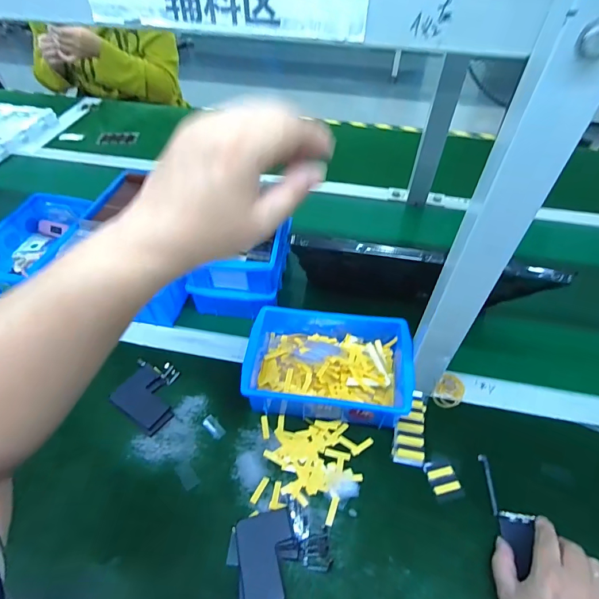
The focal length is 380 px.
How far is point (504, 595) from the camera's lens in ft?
1.126

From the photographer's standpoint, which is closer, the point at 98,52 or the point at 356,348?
the point at 356,348

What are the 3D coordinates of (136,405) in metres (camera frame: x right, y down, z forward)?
(-0.210, 0.137, 0.490)

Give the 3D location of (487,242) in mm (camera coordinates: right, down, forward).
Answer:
(156, -47, 319)

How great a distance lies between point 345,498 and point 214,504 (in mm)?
146

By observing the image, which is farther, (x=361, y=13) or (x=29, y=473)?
(x=29, y=473)

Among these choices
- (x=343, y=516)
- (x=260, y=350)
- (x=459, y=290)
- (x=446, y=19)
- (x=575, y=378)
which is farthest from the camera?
(x=575, y=378)

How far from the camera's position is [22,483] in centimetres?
41.9

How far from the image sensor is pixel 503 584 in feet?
1.143

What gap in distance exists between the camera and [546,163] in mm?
264

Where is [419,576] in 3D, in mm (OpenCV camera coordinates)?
(121, 278, 376)

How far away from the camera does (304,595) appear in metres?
0.366

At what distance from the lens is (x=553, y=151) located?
258 mm

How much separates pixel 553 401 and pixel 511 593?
0.279 metres

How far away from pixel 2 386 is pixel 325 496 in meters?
0.336

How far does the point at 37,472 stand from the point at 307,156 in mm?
461

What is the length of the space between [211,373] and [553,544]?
16.49 inches

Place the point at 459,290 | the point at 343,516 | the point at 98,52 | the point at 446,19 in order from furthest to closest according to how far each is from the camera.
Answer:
the point at 98,52 > the point at 343,516 > the point at 459,290 > the point at 446,19

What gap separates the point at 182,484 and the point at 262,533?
0.111 m

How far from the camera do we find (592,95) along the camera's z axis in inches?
9.12

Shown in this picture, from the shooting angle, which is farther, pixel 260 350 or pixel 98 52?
pixel 98 52

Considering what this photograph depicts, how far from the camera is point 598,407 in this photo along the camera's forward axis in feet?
1.742

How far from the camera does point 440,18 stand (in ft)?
0.821
